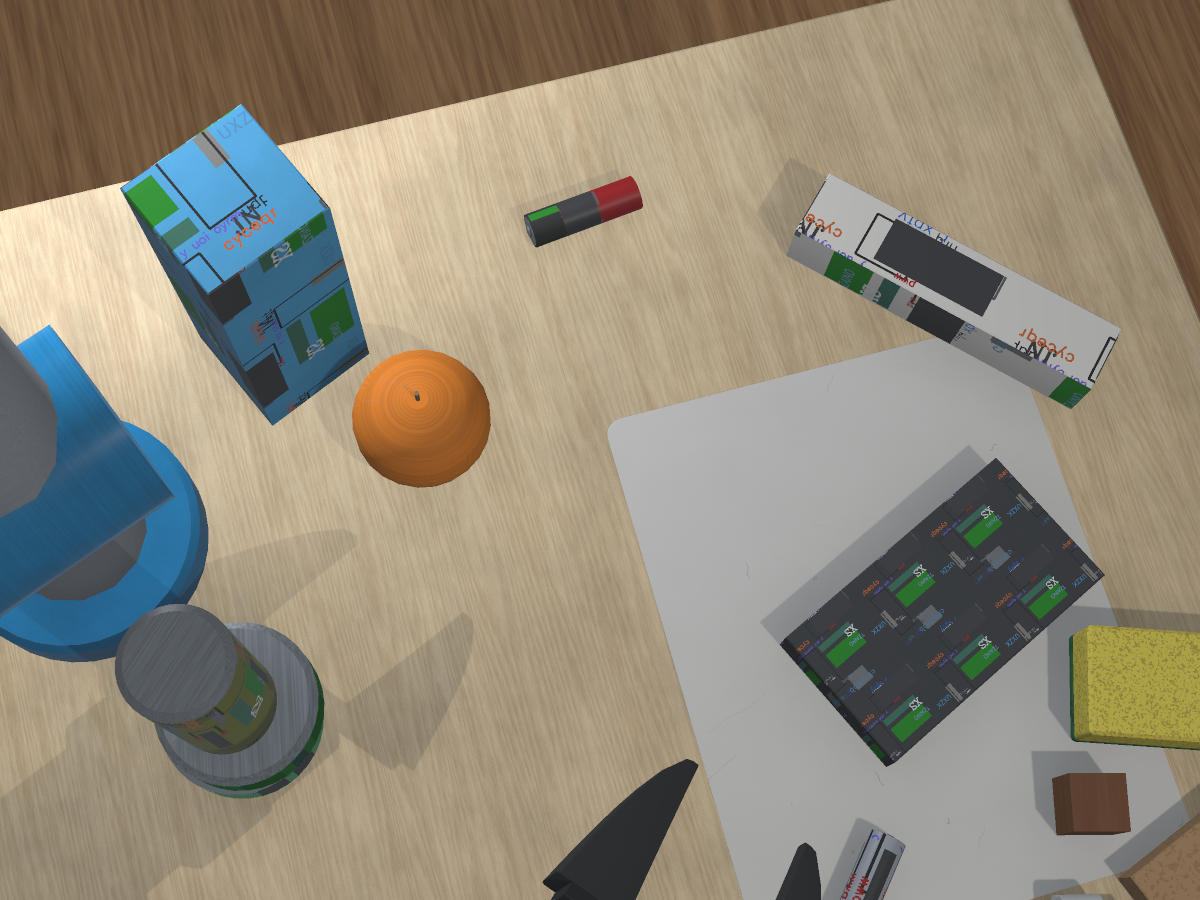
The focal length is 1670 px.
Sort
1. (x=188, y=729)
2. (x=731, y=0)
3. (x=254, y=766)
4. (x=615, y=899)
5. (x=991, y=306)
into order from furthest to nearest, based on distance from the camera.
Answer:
(x=731, y=0) → (x=991, y=306) → (x=254, y=766) → (x=188, y=729) → (x=615, y=899)

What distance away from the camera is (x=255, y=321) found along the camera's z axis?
84.0cm

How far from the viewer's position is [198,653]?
28.91 inches

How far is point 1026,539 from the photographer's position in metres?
0.950

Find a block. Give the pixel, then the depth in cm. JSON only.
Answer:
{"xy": [1091, 804], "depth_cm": 90.3}

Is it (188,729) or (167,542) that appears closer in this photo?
(188,729)

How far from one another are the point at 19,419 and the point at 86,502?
6.4cm

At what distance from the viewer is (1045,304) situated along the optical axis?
38.42 inches

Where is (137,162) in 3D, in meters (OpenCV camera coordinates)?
(-0.491, -0.305, 1.774)

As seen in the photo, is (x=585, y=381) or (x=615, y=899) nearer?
(x=615, y=899)

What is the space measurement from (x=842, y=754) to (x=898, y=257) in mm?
290

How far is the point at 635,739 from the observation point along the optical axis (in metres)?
0.934

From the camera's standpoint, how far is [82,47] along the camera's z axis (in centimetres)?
181.0

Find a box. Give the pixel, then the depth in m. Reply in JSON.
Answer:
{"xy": [941, 612], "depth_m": 0.936}

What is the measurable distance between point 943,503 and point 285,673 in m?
0.380

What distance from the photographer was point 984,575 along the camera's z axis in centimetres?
94.3

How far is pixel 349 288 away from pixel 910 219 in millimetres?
336

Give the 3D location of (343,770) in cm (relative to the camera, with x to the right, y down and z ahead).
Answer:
(-14.2, 17.7, 92.3)

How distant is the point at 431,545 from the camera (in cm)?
96.1
